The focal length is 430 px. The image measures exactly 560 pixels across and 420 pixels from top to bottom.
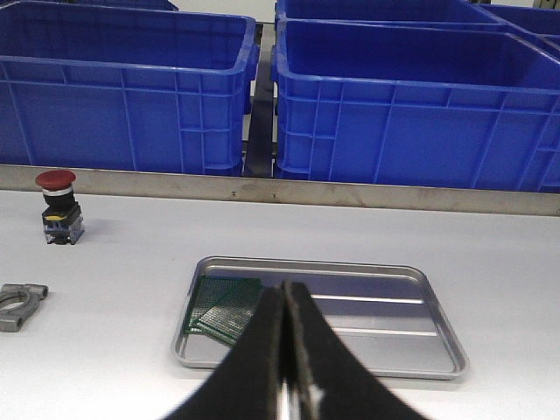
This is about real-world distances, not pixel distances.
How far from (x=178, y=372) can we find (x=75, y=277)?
0.549 feet

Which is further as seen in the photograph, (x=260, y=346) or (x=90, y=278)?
(x=90, y=278)

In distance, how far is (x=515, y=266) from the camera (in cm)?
49.4

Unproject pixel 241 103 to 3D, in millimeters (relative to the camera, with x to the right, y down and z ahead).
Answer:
(-47, -128, 575)

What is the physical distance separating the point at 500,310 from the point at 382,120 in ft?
0.841

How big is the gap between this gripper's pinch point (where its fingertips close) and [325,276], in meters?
0.342

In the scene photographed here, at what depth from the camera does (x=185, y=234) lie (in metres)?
0.515

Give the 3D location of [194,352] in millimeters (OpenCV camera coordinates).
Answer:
(-67, 122, 348)

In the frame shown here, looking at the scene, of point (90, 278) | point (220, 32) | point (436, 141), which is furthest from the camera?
point (220, 32)

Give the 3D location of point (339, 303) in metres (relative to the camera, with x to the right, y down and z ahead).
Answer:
(0.060, 0.099, 0.414)

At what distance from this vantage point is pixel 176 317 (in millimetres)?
388

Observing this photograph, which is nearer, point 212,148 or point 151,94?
point 151,94

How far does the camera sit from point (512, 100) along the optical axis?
1.739ft

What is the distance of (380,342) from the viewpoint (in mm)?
371

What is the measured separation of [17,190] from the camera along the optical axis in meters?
0.597

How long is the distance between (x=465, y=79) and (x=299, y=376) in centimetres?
86.2

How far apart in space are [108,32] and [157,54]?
0.297 ft

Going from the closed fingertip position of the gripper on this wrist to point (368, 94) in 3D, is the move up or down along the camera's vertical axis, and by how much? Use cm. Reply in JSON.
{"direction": "up", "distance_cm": 16.0}

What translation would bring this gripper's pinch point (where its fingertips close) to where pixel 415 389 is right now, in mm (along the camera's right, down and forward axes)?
(102, 112, 214)

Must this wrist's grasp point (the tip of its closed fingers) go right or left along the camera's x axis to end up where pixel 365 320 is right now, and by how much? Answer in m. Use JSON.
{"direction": "right", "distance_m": 0.077}

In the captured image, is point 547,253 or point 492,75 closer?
point 547,253

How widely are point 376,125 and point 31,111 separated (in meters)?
0.436

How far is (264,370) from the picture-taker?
0.075 metres

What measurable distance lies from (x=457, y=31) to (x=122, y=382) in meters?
0.767

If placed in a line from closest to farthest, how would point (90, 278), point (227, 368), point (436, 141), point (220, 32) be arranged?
point (227, 368)
point (90, 278)
point (436, 141)
point (220, 32)

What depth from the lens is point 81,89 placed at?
0.530 meters

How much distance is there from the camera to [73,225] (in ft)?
1.568
